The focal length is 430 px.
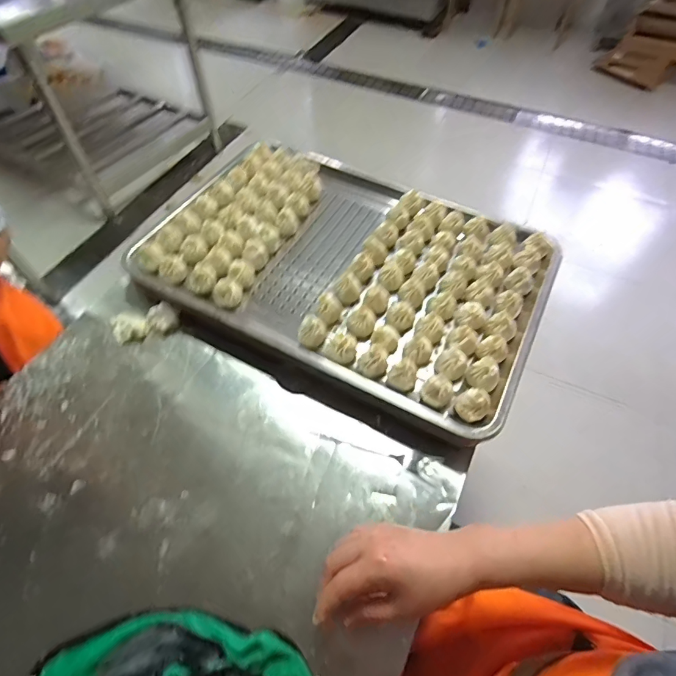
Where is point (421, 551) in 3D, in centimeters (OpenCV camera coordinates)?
(7.4, 18.9, 37.8)

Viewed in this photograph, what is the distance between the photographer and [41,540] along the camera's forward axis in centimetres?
47.9

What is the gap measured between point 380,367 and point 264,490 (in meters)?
0.21

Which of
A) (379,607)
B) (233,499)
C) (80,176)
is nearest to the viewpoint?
(379,607)

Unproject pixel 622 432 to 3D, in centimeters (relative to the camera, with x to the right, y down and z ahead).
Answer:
(94.1, 31.2, 141.3)

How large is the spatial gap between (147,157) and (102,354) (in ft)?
5.32

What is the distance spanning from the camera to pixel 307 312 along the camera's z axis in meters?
0.62

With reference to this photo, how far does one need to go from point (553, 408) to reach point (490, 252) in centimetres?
100.6

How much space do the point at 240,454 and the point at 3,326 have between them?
0.43 meters

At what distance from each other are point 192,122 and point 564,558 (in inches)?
90.60

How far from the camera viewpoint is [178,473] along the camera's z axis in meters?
0.53

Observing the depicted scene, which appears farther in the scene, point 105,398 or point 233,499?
point 105,398

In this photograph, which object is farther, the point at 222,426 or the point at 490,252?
the point at 490,252

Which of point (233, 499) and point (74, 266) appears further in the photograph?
point (74, 266)

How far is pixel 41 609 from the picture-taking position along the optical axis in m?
0.44

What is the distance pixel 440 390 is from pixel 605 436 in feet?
3.97

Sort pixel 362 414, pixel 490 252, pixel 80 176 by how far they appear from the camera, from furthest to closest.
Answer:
pixel 80 176
pixel 490 252
pixel 362 414

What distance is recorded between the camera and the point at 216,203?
2.361ft

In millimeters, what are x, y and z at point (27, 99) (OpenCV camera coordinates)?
(-1432, -1100, 1970)

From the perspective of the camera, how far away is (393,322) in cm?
58.9

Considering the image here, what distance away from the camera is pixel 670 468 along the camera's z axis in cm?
135.4

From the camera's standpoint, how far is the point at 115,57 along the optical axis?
2.18 m

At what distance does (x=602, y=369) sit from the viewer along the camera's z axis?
1.65 meters
